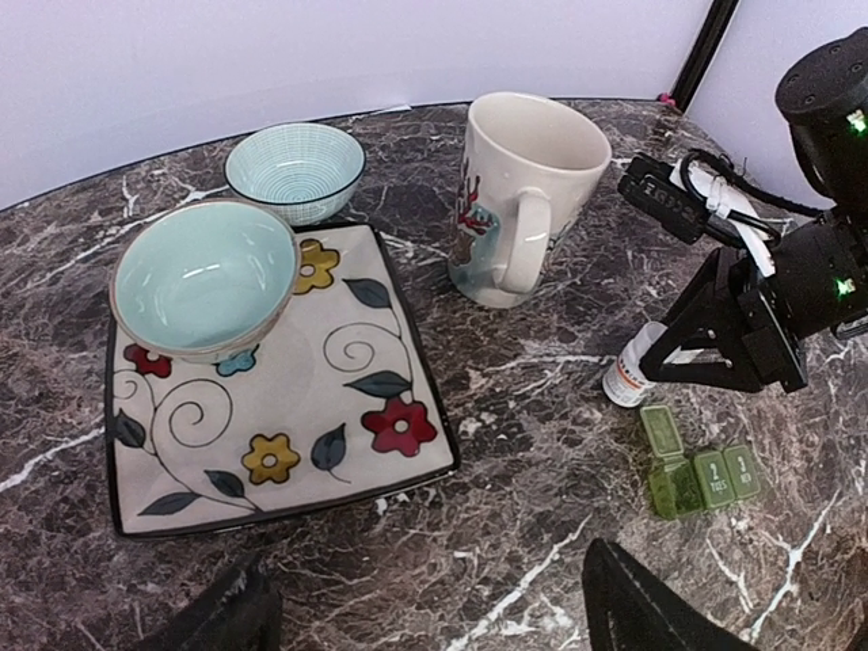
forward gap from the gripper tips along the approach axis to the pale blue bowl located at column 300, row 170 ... 33.1 cm
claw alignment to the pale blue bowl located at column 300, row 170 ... 10.8 cm left / 5.8 cm up
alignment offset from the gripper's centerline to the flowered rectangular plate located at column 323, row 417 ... 6.4 cm left / 7.5 cm down
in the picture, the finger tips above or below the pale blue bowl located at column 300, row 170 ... below
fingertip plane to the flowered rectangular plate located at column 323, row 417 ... 16.7 cm
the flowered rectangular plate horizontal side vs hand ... left
